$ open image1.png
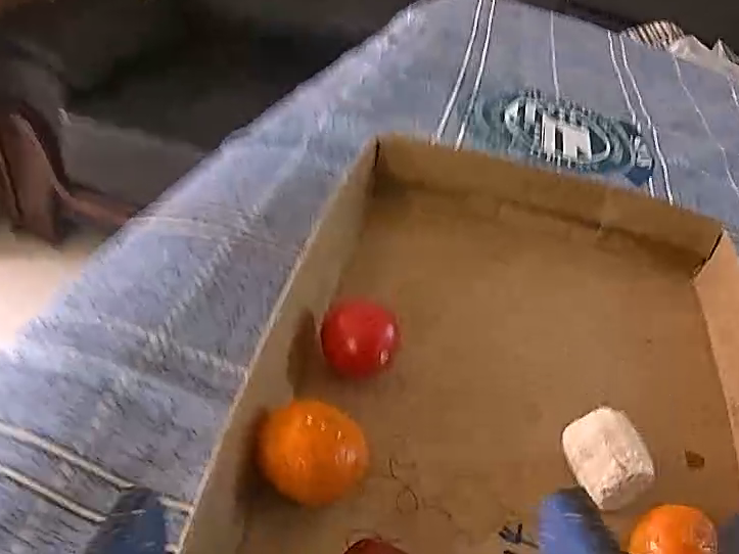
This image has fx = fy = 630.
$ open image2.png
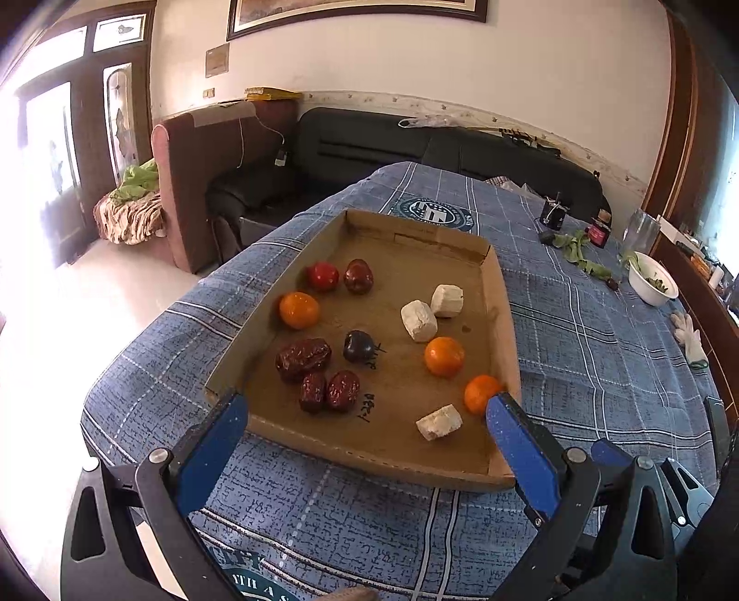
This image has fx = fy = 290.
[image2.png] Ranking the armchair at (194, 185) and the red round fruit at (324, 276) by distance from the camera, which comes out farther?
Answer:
The armchair is more distant.
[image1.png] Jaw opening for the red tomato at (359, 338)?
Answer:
It's about 3.0cm across.
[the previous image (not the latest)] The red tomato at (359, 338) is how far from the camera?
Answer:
It's roughly 22.9cm from the lens.
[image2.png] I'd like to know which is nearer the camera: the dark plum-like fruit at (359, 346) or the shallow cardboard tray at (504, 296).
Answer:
The dark plum-like fruit is closer to the camera.
